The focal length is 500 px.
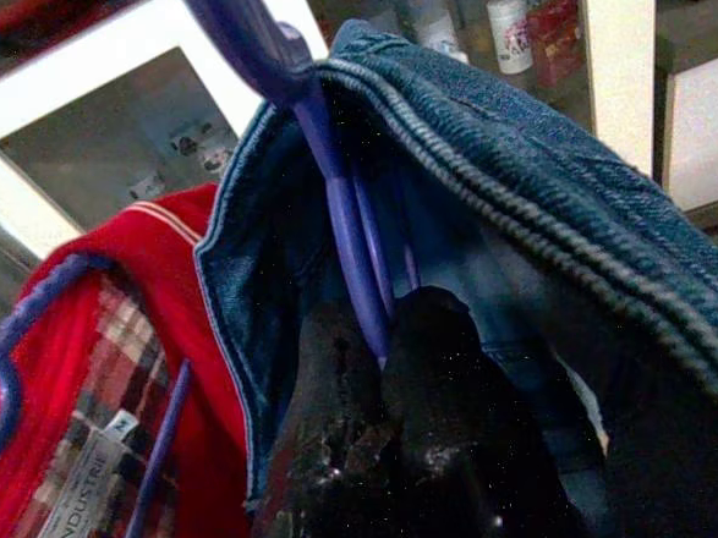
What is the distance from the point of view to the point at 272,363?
129 millimetres

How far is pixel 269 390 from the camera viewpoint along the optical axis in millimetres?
130

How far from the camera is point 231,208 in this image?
0.10m

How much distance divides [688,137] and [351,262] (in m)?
0.60

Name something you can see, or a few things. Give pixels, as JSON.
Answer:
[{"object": "purple hanger", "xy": [338, 214]}]

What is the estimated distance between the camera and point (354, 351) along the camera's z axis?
0.08 m

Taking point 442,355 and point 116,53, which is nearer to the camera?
point 442,355

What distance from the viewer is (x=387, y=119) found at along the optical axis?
0.07 metres

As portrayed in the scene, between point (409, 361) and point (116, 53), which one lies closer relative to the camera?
point (409, 361)

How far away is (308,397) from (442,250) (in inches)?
2.67

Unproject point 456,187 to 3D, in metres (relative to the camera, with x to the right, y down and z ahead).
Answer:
(0.013, -0.011, 0.065)

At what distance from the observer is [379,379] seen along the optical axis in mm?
71

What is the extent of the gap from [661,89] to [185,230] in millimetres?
517

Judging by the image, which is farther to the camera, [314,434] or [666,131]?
[666,131]

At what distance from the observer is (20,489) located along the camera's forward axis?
6.24 inches

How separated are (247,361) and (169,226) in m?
0.13

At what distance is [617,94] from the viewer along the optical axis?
18.67 inches

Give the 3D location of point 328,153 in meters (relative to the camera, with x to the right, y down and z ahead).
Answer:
(-0.005, -0.019, 0.081)
